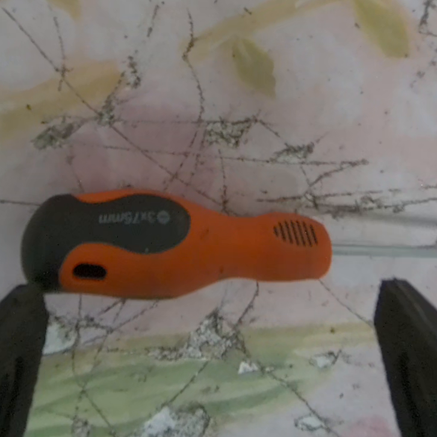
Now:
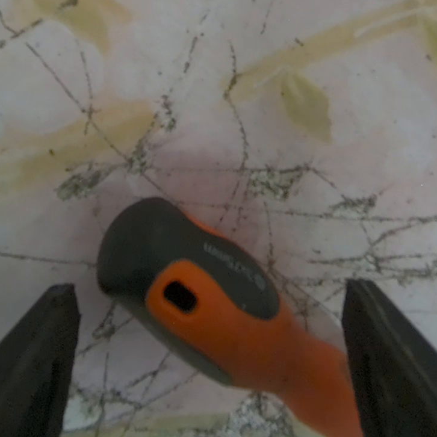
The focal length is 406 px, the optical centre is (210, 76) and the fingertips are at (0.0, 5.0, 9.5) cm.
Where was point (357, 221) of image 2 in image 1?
[298, 165]
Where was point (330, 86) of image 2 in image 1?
[274, 49]
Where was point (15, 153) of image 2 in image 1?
out of view
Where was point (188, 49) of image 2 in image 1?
[151, 16]
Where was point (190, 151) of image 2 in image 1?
[153, 106]
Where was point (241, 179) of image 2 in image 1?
[198, 130]
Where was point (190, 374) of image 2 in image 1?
[153, 301]
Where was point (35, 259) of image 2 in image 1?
[14, 203]
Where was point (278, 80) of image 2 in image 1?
[230, 44]
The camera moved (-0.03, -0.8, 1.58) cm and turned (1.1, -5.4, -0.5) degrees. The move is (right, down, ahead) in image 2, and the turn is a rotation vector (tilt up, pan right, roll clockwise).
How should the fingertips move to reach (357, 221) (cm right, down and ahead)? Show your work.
In image 1: (298, 165)
Lens distortion: small
Without the rotation = (298, 165) rotated by (-1.1, 5.4, 0.5) degrees = (339, 177)
Shift in y = 177 - 221 = -44 px
Pixels from centre = 177 - 76 = 101 px
Depth = (focal length * move down - pixels from centre * move ahead) / shift = (406 * (-0.8) - 101 * 1.58) / (-44) = (-324.8 - 159.58) / (-44) = -484.38 / (-44) = 11.0 cm
Right of the camera ≈ 4.0 cm
Down from the camera ≈ 3.7 cm
Offset = (right, down, depth) - fingertips = (4.0, 3.7, 11.0) - (0.0, 5.0, 9.5) = (4.0, -1.3, 1.5) cm
Would the fingertips close on that exact spot? no
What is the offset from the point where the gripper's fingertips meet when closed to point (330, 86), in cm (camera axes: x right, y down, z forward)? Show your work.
In image 1: (274, 49)
Lens distortion: small, but non-square pixels can throw off triangulation
Depth by eye ≈ 11.3 cm
Right of the camera = (x - centre x) * depth / focal length = (330 - 210) * 11.3 / 406 = 3.3 cm
Down from the camera = (y - centre y) * depth / focal length = (86 - 76) * 11.3 / 406 = 0.3 cm
Offset = (right, down, depth) - fingertips = (3.3, 0.3, 11.3) - (0.0, 5.0, 9.5) = (3.3, -4.7, 1.8) cm
Would the fingertips close on that exact spot? no
